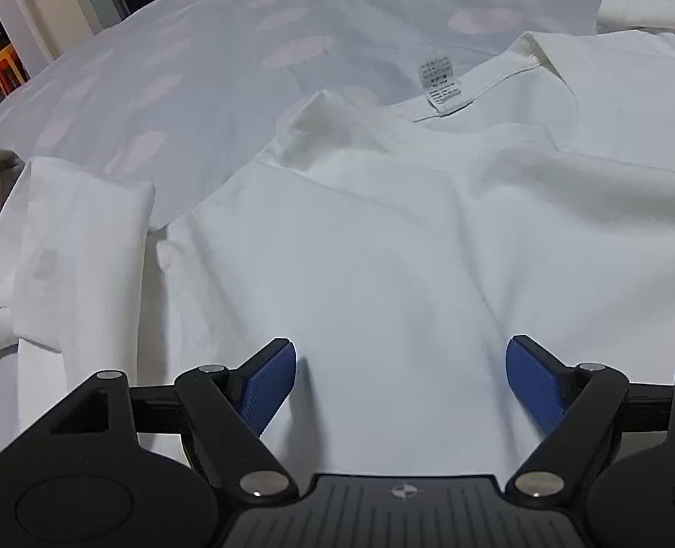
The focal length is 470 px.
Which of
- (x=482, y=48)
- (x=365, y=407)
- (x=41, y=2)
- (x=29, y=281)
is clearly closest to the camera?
(x=365, y=407)

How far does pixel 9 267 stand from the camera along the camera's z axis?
0.256m

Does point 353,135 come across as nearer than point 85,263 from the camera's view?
No

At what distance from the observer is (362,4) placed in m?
0.458

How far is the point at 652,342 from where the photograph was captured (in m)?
0.132

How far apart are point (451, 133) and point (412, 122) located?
0.031 m

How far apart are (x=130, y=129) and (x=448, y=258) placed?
368mm

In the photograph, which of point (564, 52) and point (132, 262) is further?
point (564, 52)

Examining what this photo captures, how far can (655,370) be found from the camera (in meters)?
0.126

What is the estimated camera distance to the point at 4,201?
377 millimetres

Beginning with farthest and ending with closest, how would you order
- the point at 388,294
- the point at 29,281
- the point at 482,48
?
the point at 482,48
the point at 29,281
the point at 388,294

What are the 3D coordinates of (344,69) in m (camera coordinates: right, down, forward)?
(0.002, -0.163, 0.350)

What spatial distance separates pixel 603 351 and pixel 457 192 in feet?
0.312

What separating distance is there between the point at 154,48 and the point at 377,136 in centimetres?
56.9

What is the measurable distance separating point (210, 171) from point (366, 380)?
0.671 feet

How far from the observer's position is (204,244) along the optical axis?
217mm

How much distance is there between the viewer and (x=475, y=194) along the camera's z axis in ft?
0.644

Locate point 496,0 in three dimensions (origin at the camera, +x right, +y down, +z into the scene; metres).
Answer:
(0.147, -0.265, 0.376)

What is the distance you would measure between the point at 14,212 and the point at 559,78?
0.371 m

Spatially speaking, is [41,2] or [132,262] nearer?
[132,262]

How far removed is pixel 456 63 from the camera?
1.004 feet

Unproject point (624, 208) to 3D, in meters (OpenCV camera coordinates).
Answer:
(0.119, -0.026, 0.168)

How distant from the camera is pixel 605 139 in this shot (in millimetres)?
205
